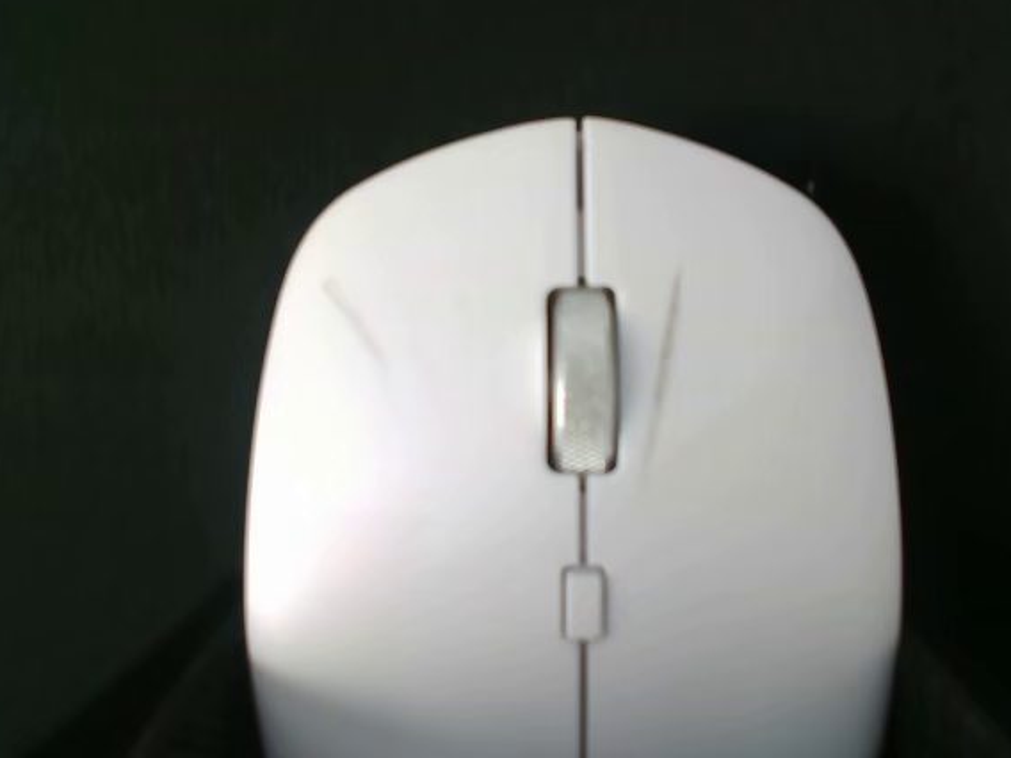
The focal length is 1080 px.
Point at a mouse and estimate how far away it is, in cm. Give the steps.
Location: (574, 499)
Endpoints: (253, 437), (892, 437)
Apparent size = 892 - 253 = 639 px
Actual size ~ 5.6 cm
Distance from the camera = focal length * actual size / apparent size = 1080 * 5.6 / 639 = 9.5 cm
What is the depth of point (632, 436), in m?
0.09
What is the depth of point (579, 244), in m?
0.09
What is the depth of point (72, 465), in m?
0.13
